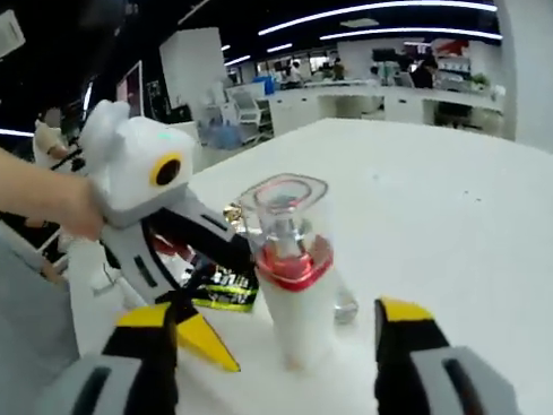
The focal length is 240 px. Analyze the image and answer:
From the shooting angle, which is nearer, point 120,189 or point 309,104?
point 120,189

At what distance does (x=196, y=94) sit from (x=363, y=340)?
185.58 inches

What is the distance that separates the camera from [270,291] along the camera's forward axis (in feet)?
0.425

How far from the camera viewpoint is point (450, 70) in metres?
3.420

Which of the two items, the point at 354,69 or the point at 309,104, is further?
the point at 354,69

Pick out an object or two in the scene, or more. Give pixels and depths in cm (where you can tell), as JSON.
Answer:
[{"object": "bottle", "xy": [291, 268], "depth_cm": 11.8}, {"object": "white table", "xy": [482, 223]}, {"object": "dark packet", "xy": [218, 292], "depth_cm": 27.1}]

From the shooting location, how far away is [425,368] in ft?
0.164

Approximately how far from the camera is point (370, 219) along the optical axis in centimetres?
34.6

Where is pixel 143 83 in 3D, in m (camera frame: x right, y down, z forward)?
(-0.364, -0.335, 0.505)

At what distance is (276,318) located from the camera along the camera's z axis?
14.5 cm

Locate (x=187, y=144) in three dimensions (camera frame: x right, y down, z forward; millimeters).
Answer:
(-63, -44, 154)

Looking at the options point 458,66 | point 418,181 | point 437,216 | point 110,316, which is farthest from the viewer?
point 458,66

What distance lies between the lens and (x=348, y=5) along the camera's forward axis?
10.574ft

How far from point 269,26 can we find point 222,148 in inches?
125.09

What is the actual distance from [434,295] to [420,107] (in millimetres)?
2095

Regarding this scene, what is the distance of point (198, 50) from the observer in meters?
3.726

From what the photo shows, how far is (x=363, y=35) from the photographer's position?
13.470 ft

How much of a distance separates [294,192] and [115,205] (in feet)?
0.374
